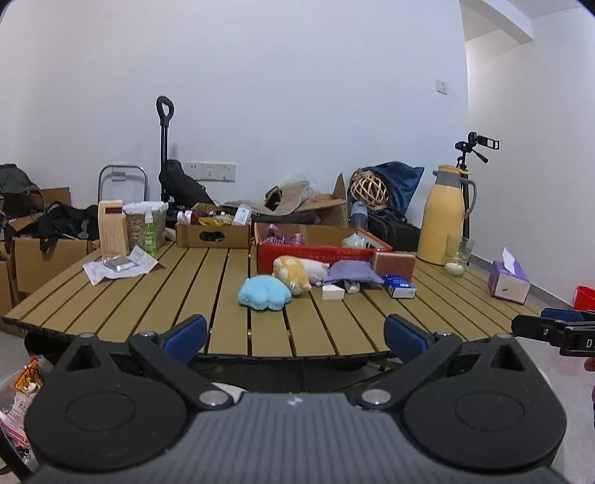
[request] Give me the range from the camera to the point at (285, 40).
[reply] approximately 114.6 centimeters
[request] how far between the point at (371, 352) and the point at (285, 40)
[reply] approximately 146.8 centimeters
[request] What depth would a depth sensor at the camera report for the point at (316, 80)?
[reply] approximately 123.8 centimeters
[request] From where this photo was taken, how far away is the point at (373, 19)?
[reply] approximately 116.0 centimeters
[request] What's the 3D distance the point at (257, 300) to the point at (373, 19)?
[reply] approximately 167.0 centimeters
